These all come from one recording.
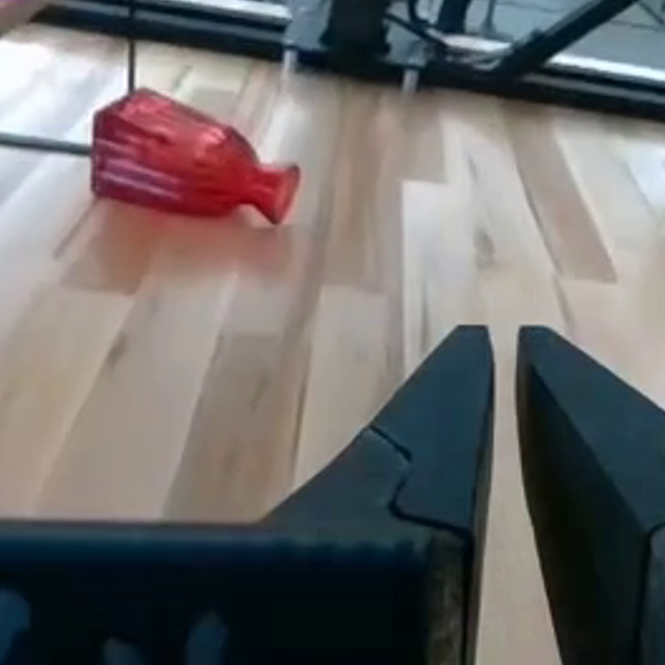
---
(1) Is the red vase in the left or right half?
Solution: left
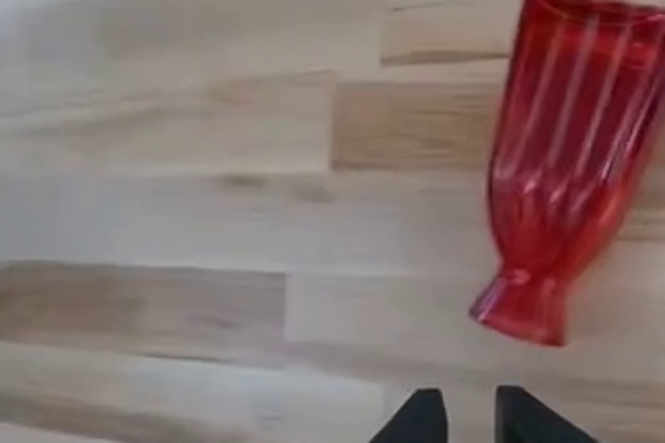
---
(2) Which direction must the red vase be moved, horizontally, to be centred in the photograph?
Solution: left
